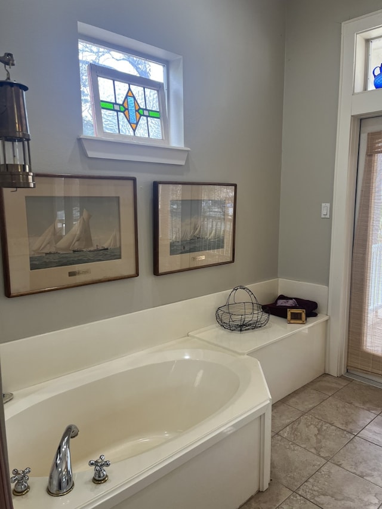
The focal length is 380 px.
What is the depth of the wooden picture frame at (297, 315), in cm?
281.1
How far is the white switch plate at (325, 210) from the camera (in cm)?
294.6
